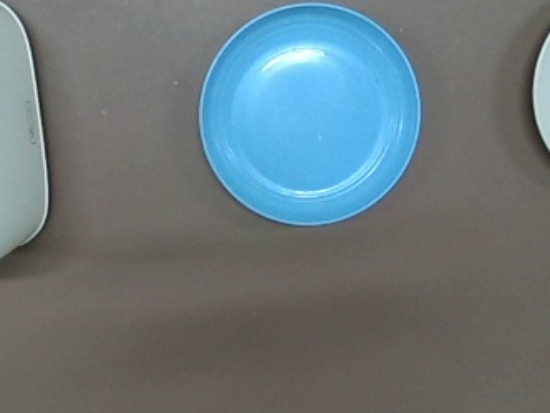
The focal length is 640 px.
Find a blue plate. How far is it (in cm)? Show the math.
Position in the image: (310, 92)
Edge pixels: (310, 4), (310, 224)
Span in pixels = 224 - 4 = 220 px
Real span ≈ 19.9 cm
Depth = focal length · real span / span in pixels = 640 · 19.9 / 220 = 57.9 cm
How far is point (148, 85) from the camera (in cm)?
59.9
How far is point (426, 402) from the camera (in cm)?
64.6
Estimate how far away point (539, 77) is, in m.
0.575
